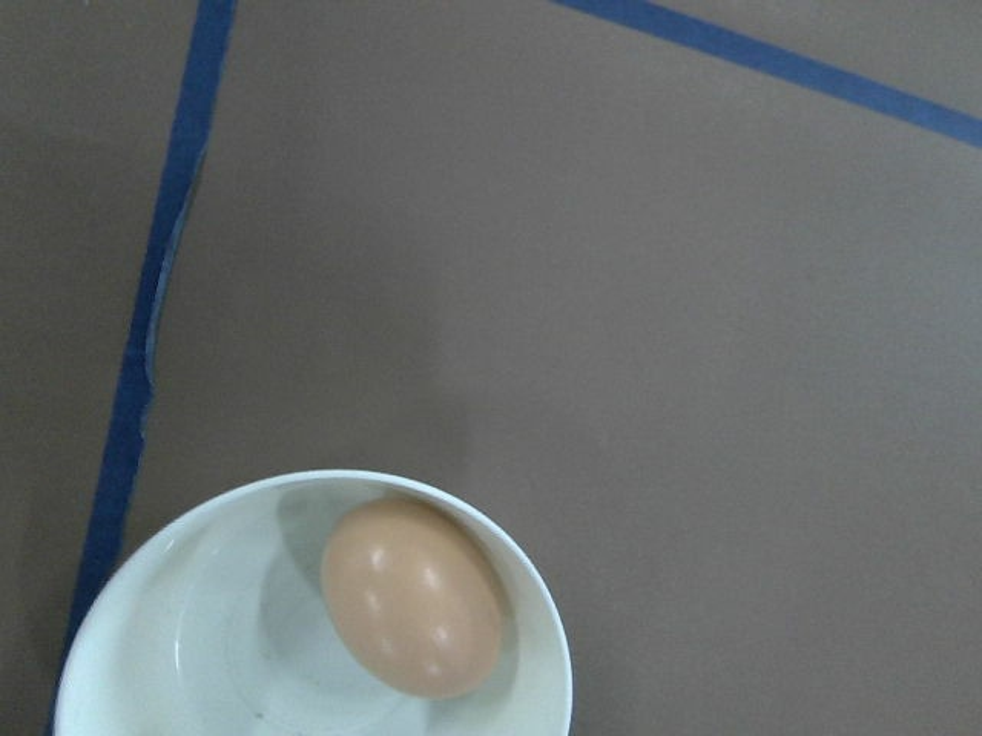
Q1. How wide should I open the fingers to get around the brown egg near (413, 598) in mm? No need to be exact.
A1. 57

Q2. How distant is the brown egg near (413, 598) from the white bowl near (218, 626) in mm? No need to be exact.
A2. 63

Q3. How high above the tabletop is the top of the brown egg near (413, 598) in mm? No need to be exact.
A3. 43

